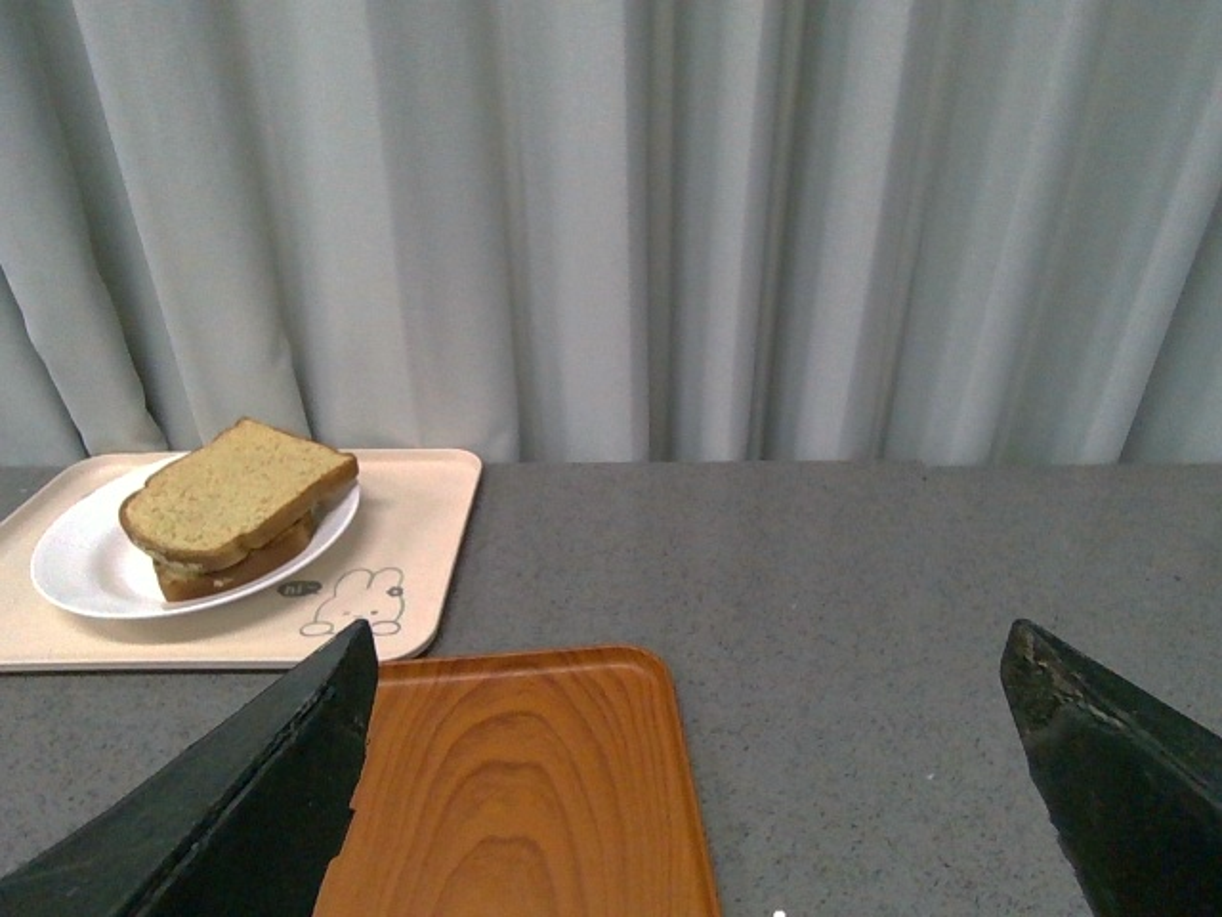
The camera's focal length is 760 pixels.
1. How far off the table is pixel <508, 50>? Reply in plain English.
Its height is 0.344 meters.
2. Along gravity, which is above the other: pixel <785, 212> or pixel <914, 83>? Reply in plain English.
Pixel <914, 83> is higher.
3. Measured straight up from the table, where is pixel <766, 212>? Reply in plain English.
It's 0.225 meters up.
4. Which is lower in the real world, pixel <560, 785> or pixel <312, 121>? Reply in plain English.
Pixel <560, 785> is lower.
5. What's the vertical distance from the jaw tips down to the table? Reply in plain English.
The tips are 0.284 meters up.
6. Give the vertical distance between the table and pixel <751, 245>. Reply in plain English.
Its height is 0.199 meters.
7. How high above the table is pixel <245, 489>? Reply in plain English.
Its height is 0.076 meters.
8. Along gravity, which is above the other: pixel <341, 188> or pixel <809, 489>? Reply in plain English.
It's pixel <341, 188>.
